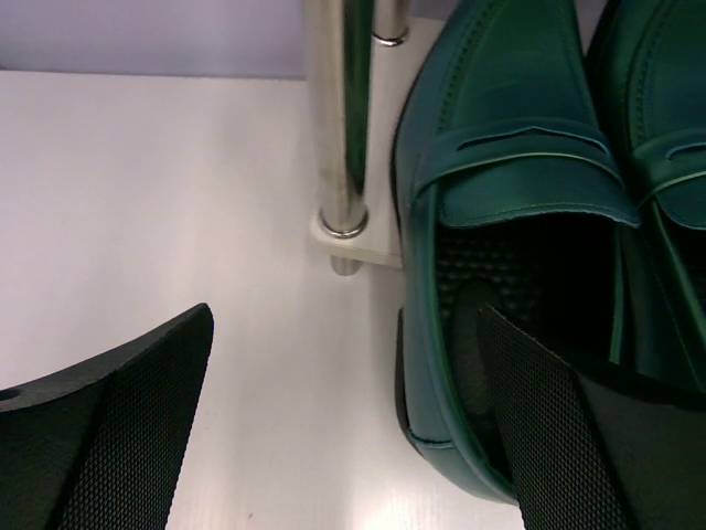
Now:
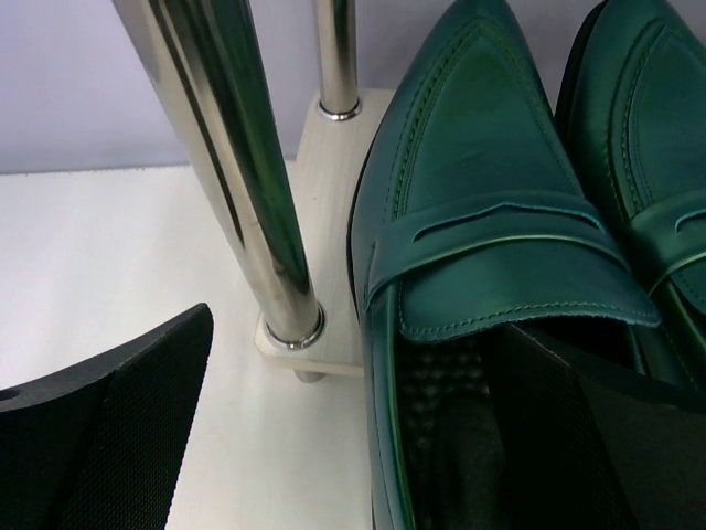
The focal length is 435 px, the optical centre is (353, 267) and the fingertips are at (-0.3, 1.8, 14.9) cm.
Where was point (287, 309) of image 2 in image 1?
[343, 202]
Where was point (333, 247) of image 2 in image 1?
[377, 159]
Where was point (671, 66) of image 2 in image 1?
[693, 19]
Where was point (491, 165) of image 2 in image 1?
[525, 94]
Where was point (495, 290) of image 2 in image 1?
[518, 192]
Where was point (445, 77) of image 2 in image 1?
[494, 13]
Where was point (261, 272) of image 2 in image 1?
[334, 164]
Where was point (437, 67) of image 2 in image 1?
[487, 3]
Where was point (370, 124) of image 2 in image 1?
[417, 51]
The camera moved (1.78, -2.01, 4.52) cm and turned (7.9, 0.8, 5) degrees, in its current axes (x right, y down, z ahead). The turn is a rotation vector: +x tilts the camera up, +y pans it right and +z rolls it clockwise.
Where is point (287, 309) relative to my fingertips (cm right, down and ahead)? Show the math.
Same point in image 1: (343, 202)
Lens distortion: small
Corrected for the turn = (343, 202) rotated by (-7.9, -0.8, -5) degrees = (334, 264)
Disparity in x = 334 - 287 = 47 px
Pixels from centre = 334 - 353 = -19 px
Depth = (focal length * move right - pixels from centre * move ahead) / disparity = (435 * 1.78 - (-19) * 4.52) / 47 = (774.3 - (-85.88)) / 47 = 860.18 / 47 = 18.3 cm
Right of the camera = (x - centre x) * depth / focal length = (287 - 353) * 18.3 / 435 = -2.8 cm
Down from the camera = (y - centre y) * depth / focal length = (309 - 267) * 18.3 / 435 = 1.8 cm
Offset = (right, down, depth) - fingertips = (-2.8, 1.8, 18.3) - (-0.3, 1.8, 14.9) = (-2.5, 0.0, 3.4) cm
Between the fingers? no
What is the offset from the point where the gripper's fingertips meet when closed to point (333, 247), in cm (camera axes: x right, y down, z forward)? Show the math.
Same point in image 1: (377, 159)
Lens distortion: small
Corrected for the turn = (377, 159) rotated by (-7.9, -0.8, -5) degrees = (364, 220)
Disparity in x = 364 - 333 = 31 px
Pixels from centre = 364 - 353 = 11 px
Depth = (focal length * move right - pixels from centre * move ahead) / disparity = (435 * 1.78 - 11 * 4.52) / 31 = (774.3 - 49.72) / 31 = 724.58 / 31 = 23.4 cm
Right of the camera = (x - centre x) * depth / focal length = (333 - 353) * 23.4 / 435 = -1.1 cm
Down from the camera = (y - centre y) * depth / focal length = (247 - 267) * 23.4 / 435 = -1.1 cm
Offset = (right, down, depth) - fingertips = (-1.1, -1.1, 23.4) - (-0.3, 1.8, 14.9) = (-0.8, -2.9, 8.5) cm
Between the fingers? no
